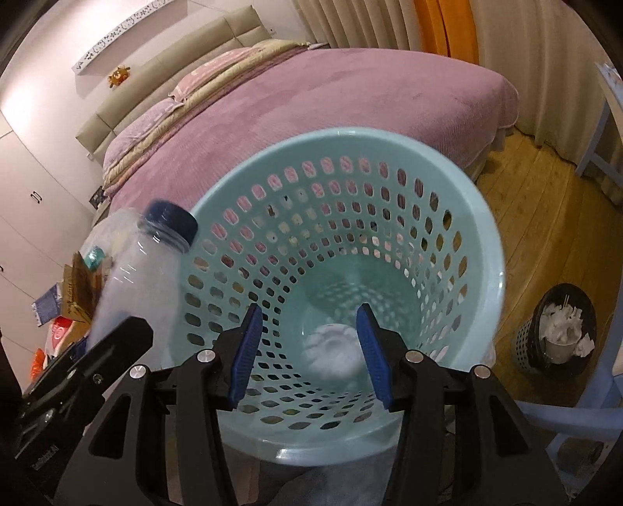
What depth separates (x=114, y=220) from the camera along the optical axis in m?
0.273

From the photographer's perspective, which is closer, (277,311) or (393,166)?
(393,166)

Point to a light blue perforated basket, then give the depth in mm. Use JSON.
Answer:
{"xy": [460, 218], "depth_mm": 129}

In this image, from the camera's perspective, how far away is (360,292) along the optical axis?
269mm

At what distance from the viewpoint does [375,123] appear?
1.546ft

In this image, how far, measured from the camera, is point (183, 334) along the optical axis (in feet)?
0.588

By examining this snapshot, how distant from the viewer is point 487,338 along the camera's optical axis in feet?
0.267

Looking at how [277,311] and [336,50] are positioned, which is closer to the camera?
[277,311]

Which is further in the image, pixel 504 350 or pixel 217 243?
pixel 504 350

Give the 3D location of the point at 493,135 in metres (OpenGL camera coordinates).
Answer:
(0.672, 0.442, -0.622)

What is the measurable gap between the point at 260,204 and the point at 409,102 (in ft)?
1.667

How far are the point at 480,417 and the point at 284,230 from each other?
9.69 inches

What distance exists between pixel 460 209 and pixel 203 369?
154mm

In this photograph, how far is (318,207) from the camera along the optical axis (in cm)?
25.5

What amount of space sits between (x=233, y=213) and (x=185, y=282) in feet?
0.285

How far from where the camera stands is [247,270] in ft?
0.837

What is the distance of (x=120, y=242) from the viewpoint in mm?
226

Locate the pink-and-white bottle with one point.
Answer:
(333, 352)

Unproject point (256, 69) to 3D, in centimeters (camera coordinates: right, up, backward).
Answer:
(-36.4, 121.1, -120.5)
